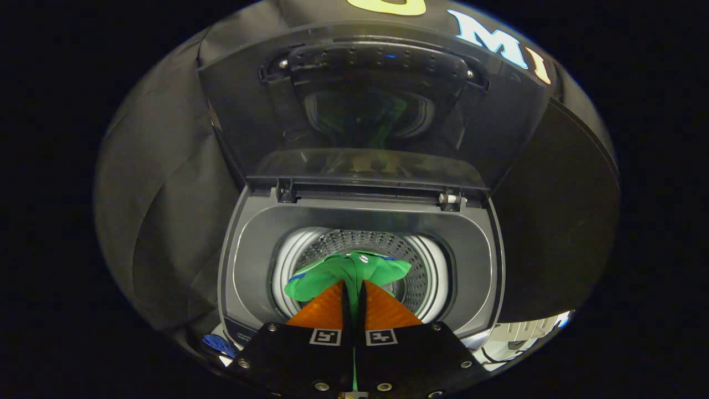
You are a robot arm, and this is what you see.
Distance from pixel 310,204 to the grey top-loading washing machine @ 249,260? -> 4.9 inches
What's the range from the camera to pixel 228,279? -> 6.7 inches
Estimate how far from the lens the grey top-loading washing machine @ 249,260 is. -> 8.0 inches
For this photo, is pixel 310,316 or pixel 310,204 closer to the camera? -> Pixel 310,316
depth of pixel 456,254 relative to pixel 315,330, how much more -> 6.5 inches
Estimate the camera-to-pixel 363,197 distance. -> 9.4 inches
